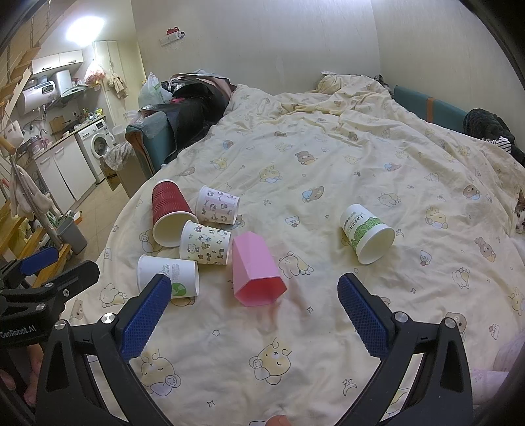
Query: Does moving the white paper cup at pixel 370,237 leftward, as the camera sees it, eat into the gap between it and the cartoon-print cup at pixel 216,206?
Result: yes
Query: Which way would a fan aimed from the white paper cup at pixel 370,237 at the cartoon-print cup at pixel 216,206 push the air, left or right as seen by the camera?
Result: left
